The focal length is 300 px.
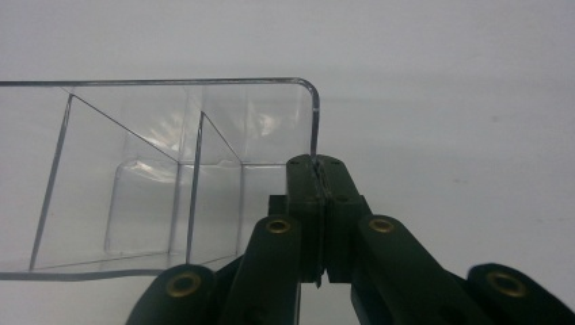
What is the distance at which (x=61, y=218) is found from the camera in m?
0.186

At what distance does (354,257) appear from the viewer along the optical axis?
0.245ft

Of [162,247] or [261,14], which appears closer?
[162,247]

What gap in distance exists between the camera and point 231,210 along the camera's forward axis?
0.182 metres

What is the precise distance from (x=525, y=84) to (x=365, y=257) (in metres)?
0.205

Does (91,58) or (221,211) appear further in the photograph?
(91,58)

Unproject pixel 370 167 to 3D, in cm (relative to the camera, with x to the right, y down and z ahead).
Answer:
(5.3, 0.3, 18.6)

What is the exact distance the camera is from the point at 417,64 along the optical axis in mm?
204

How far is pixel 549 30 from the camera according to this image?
0.206 m

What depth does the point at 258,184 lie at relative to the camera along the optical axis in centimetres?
18.6

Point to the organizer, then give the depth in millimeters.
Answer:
(156, 176), 186 millimeters

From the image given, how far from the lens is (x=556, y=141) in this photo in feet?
0.606

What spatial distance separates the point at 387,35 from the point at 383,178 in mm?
105

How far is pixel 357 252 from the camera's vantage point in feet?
0.238

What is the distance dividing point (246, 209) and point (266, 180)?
22 millimetres

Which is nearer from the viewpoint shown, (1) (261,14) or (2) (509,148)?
(2) (509,148)

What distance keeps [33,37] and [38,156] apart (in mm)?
100

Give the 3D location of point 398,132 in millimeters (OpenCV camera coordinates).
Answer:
(72, -19, 191)
